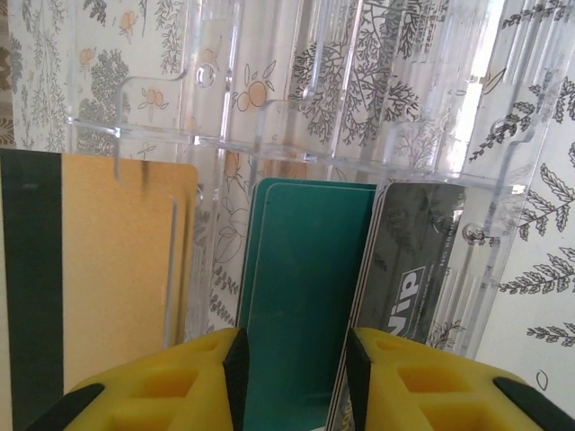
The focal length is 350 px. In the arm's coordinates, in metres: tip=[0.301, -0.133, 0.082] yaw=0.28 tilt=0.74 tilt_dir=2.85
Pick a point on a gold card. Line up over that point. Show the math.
Gold card: at (117, 260)
Where the gripper would land: (314, 334)
Error right in the picture ~ -0.045 m
Error up in the picture ~ 0.021 m
Picture right, in the arm's axes = (cos(yaw), sin(yaw)) = (cos(0.28), sin(0.28)) = (0.961, 0.276)
Picture up, in the arm's axes = (-sin(yaw), cos(yaw)) = (-0.276, 0.961)
Move = error right * picture right + error up * picture up = -0.045 * (0.961, 0.276) + 0.021 * (-0.276, 0.961) = (-0.049, 0.008) m
Goal = tip + move = (0.301, -0.133) + (-0.049, 0.008) = (0.252, -0.125) m
Length of the move = sqrt((-0.049)**2 + 0.008**2) = 0.050 m
Lined up to begin with (within 0.02 m)? 0.050 >= 0.02, so no
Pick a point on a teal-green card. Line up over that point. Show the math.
Teal-green card: at (301, 296)
Where the gripper would land: (314, 334)
Error right in the picture ~ -0.001 m
Error up in the picture ~ 0.011 m
Picture right, in the arm's axes = (cos(yaw), sin(yaw)) = (cos(0.28), sin(0.28)) = (0.961, 0.276)
Picture up, in the arm's axes = (-sin(yaw), cos(yaw)) = (-0.276, 0.961)
Move = error right * picture right + error up * picture up = -0.001 * (0.961, 0.276) + 0.011 * (-0.276, 0.961) = (-0.004, 0.010) m
Goal = tip + move = (0.301, -0.133) + (-0.004, 0.010) = (0.297, -0.123) m
Length of the move = sqrt((-0.004)**2 + 0.010**2) = 0.011 m
Lined up to begin with (within 0.02 m)? 0.011 < 0.02, so yes
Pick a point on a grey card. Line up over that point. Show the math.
Grey card: at (409, 269)
Where the gripper would land: (314, 334)
Error right in the picture ~ 0.017 m
Error up in the picture ~ 0.015 m
Picture right, in the arm's axes = (cos(yaw), sin(yaw)) = (cos(0.28), sin(0.28)) = (0.961, 0.276)
Picture up, in the arm's axes = (-sin(yaw), cos(yaw)) = (-0.276, 0.961)
Move = error right * picture right + error up * picture up = 0.017 * (0.961, 0.276) + 0.015 * (-0.276, 0.961) = (0.012, 0.019) m
Goal = tip + move = (0.301, -0.133) + (0.012, 0.019) = (0.313, -0.114) m
Length of the move = sqrt(0.012**2 + 0.019**2) = 0.022 m
Lined up to begin with (within 0.02 m)? 0.022 >= 0.02, so no
